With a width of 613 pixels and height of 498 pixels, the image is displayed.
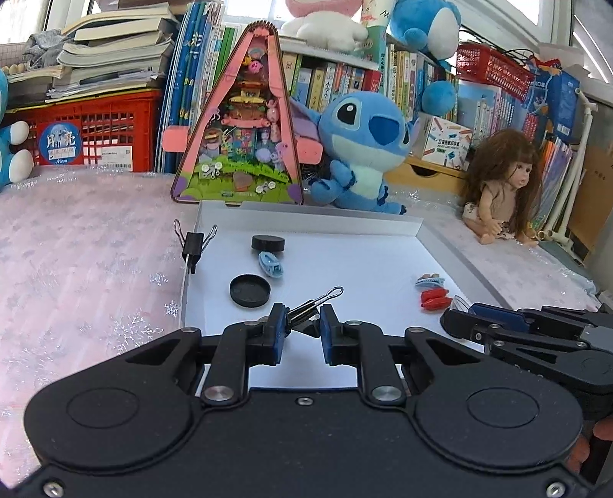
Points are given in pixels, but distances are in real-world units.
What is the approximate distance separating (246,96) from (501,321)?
14.65 inches

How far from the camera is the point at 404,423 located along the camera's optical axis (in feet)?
0.159

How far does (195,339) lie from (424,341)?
7.8 centimetres

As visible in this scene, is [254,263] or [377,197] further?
[377,197]

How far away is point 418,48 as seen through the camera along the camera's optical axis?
45.7cm

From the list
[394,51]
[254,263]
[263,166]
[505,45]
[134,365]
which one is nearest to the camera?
[134,365]

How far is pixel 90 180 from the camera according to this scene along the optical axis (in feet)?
1.144

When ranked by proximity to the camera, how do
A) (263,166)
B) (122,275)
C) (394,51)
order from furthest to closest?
(394,51), (263,166), (122,275)

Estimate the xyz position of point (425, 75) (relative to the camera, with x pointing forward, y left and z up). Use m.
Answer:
(0.493, -0.256, 0.352)

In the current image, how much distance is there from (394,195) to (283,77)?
0.303m

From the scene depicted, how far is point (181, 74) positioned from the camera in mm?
363

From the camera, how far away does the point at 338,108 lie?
371 mm

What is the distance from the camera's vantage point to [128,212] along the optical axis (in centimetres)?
30.2

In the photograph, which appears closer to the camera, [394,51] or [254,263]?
[254,263]

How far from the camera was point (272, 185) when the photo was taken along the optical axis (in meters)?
0.386

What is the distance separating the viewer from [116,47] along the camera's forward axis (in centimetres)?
28.4

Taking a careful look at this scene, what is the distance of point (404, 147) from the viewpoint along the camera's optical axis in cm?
39.6

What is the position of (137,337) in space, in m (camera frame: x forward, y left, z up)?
(0.171, 0.119, -0.069)

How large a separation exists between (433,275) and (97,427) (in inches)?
12.49

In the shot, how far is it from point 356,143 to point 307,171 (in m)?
0.092

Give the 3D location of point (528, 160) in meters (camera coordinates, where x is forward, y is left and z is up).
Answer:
(0.424, -0.445, 0.160)

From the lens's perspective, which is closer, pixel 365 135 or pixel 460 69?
pixel 365 135

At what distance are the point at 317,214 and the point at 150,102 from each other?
0.308m
